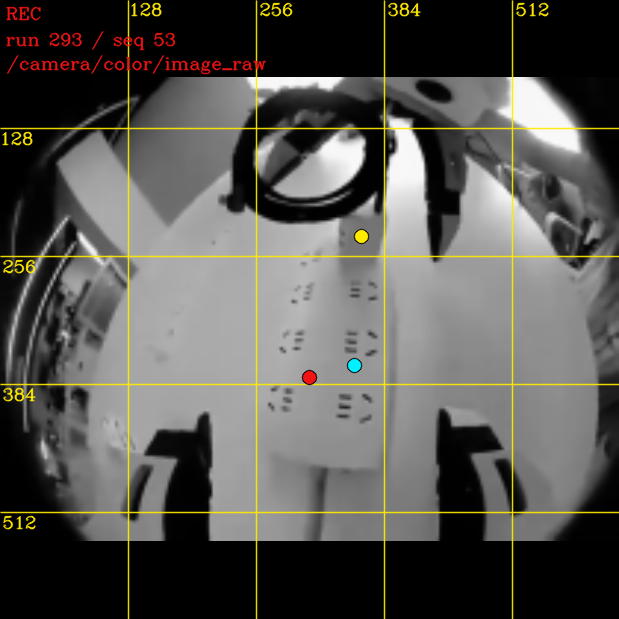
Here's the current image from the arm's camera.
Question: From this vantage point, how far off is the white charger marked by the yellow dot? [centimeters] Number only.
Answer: 14.4

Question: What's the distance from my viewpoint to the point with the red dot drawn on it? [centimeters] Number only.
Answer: 13.6

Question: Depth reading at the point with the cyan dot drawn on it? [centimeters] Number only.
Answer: 13.5

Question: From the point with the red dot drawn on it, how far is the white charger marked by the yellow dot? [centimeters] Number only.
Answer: 10.9

